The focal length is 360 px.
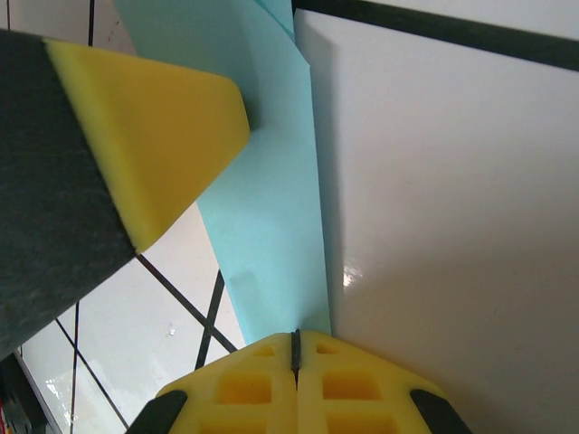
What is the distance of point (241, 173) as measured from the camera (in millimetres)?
96

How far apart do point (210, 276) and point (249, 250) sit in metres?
0.02

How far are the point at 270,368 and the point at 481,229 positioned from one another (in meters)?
0.05

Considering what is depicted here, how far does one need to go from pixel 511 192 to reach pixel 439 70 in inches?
0.99

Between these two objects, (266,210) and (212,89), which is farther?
(266,210)

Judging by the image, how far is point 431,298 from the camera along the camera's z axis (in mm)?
72

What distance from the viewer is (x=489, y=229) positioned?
6.3 cm

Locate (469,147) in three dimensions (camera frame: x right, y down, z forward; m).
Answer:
(0.032, -0.013, 0.063)

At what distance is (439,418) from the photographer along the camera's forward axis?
0.181 feet

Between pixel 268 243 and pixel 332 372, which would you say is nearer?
pixel 332 372

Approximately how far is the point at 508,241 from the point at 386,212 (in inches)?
0.90

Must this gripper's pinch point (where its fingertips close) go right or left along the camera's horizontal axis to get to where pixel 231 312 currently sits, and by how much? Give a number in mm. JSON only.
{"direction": "left", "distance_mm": 20}

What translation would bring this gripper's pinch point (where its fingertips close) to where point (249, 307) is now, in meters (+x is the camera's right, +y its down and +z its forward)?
(-0.014, -0.009, 0.013)

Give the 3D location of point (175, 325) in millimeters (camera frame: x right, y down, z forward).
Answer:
(-43, 40, 135)

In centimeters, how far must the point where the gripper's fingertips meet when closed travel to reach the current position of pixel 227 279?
3.1

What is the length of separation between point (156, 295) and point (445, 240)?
0.371 feet

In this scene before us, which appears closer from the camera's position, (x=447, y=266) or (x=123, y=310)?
(x=447, y=266)

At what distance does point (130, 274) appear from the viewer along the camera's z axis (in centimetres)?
15.2

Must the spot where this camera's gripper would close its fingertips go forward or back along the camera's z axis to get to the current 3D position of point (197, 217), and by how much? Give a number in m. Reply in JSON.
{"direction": "forward", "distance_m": 0.023}

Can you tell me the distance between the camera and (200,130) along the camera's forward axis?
7.1 cm

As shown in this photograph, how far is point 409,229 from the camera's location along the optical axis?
7.2 cm

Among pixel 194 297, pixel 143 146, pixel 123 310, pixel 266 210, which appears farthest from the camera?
pixel 123 310

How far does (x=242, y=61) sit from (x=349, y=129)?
34 millimetres

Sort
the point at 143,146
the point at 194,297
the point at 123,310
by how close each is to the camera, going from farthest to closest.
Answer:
the point at 123,310 → the point at 194,297 → the point at 143,146

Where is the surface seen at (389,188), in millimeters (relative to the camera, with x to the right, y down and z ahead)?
(21, -7, 74)

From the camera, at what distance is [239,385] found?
71 millimetres

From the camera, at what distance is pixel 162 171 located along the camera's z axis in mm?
63
